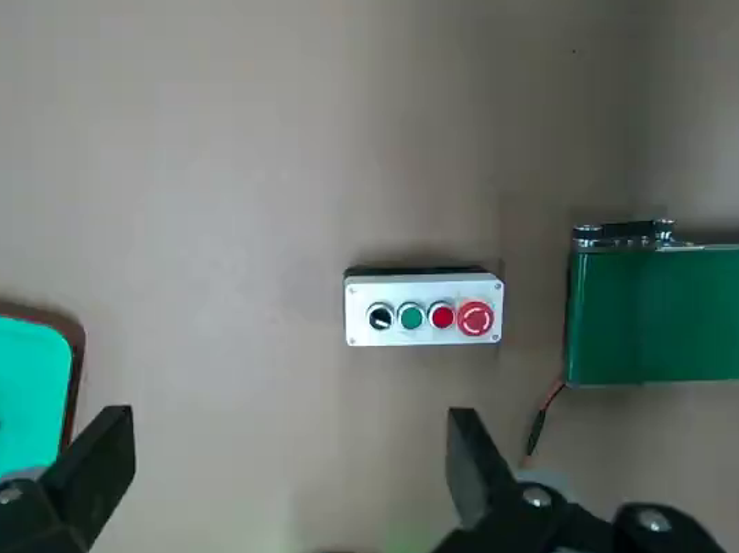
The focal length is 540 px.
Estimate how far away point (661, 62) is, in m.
0.590
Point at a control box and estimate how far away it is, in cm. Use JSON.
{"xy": [452, 308], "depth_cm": 56.8}
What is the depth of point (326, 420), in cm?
67.5
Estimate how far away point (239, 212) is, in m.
0.624
